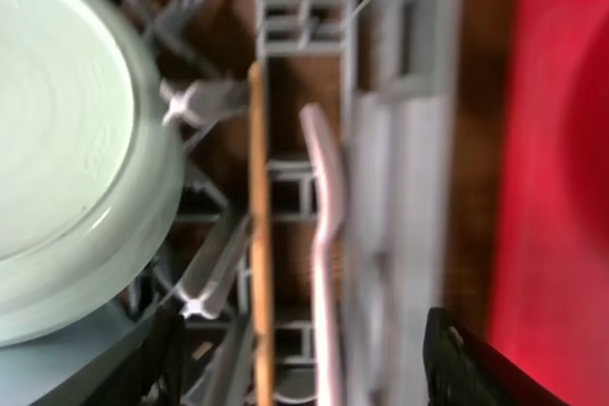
Operator: I need the distance between the fingertips and the red tray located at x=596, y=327. Give it in inches. Reply in plain English.
Robot: Approximately 7.6 inches.
